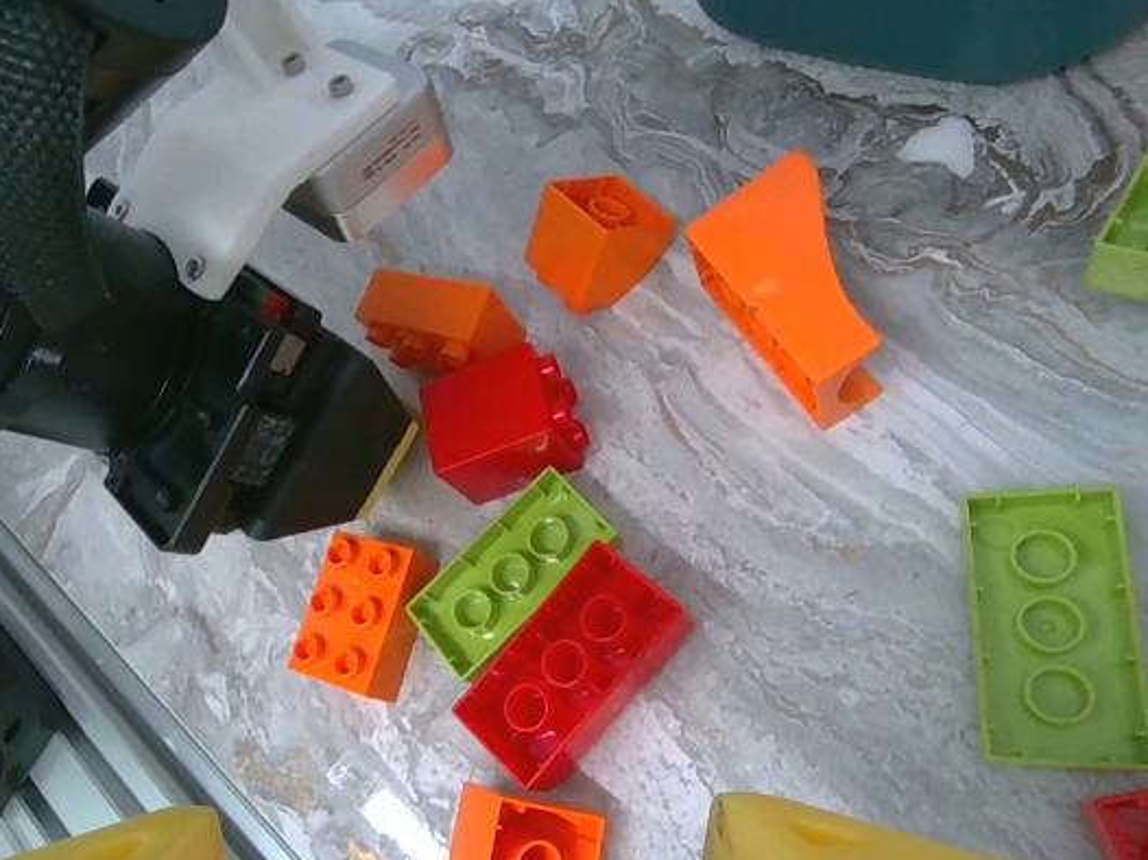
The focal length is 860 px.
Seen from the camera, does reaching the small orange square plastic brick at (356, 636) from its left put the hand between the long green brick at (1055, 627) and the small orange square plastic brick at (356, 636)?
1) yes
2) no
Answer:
2
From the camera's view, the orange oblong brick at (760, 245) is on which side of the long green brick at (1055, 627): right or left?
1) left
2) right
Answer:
1
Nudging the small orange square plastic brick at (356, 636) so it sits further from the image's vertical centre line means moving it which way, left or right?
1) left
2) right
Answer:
1
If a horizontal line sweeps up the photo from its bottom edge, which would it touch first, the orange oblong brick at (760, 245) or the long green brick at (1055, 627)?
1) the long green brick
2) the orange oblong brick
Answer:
1
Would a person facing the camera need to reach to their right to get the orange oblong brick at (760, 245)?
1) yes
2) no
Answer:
2
